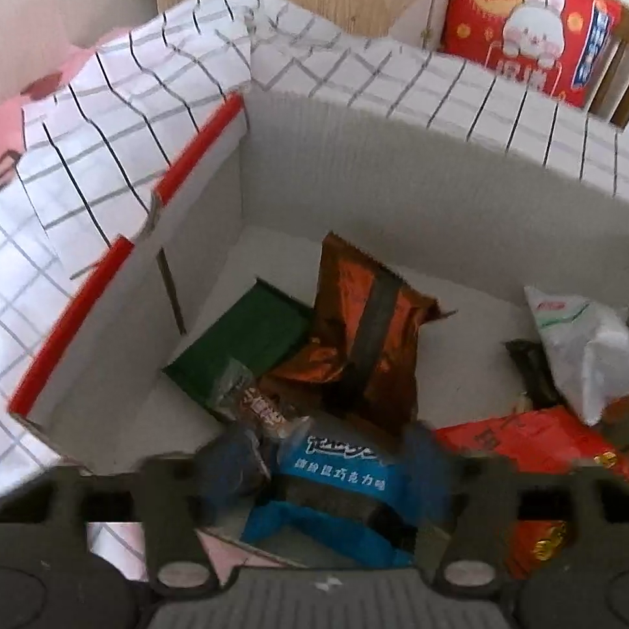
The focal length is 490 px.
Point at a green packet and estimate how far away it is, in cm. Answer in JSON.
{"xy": [247, 340], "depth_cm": 27.2}
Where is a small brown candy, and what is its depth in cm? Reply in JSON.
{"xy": [260, 404], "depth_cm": 23.1}
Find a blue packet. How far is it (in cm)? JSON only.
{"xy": [339, 461], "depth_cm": 21.4}
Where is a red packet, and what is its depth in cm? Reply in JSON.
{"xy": [534, 440], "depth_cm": 18.0}
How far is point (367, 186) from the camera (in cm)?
27.8
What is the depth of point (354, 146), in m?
0.259
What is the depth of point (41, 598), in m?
0.048
